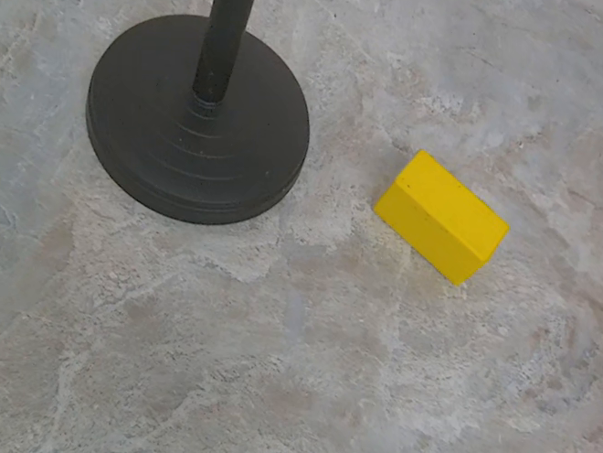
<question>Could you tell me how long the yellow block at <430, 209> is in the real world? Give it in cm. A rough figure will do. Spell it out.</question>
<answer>six centimetres</answer>
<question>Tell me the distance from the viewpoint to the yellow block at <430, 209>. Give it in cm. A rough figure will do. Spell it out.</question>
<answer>twenty-nine centimetres</answer>
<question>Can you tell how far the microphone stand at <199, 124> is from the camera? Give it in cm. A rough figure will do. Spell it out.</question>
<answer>twenty-nine centimetres</answer>
